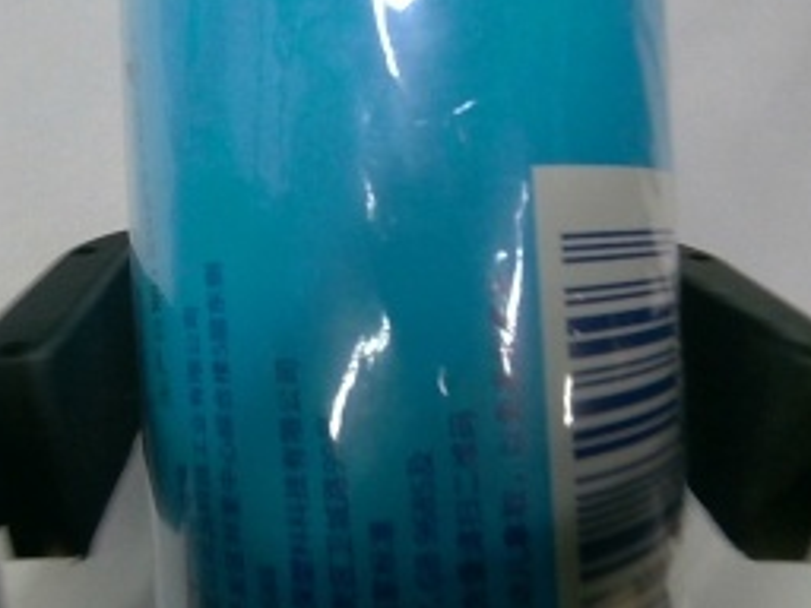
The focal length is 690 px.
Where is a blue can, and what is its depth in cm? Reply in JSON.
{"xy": [400, 229], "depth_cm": 6.2}
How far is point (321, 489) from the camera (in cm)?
6.4
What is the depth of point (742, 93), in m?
0.11
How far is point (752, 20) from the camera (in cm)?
11.0
